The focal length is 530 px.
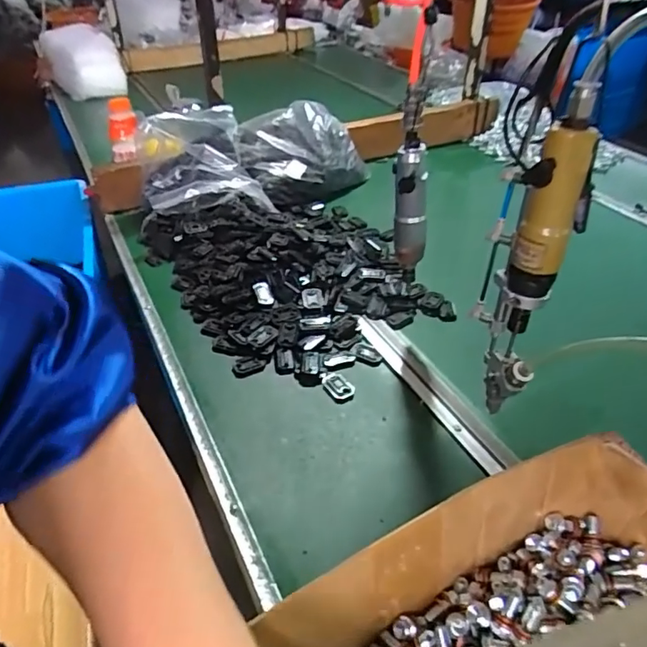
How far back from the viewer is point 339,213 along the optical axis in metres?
1.017

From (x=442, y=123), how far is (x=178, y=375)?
94.5 centimetres

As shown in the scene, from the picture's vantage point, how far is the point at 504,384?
50.3cm

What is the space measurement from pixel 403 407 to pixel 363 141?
2.500 ft

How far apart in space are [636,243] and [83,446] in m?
1.054

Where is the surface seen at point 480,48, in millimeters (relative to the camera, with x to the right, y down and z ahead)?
(381, -665, 1272)

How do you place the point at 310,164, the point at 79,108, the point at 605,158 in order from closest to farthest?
the point at 310,164, the point at 605,158, the point at 79,108

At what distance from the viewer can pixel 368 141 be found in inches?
47.33

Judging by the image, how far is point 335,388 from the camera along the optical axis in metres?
0.651

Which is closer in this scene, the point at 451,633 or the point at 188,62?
the point at 451,633

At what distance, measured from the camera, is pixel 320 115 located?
42.35 inches

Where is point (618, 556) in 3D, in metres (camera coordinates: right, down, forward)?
(0.222, 0.175, 0.395)

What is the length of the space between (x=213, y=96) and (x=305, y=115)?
7.42 inches

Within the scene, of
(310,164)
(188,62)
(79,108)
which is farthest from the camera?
(188,62)

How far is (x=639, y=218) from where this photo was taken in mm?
1024

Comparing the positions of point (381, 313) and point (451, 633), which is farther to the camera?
point (381, 313)

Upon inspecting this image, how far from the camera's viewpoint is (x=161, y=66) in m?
2.039

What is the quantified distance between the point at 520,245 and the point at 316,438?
1.004 feet

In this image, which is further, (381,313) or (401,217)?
(381,313)

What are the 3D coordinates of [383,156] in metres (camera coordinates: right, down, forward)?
(0.142, -0.394, 1.236)

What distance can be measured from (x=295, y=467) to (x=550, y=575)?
27.6 centimetres

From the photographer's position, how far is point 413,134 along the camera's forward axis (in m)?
0.589

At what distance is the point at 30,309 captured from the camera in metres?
0.237
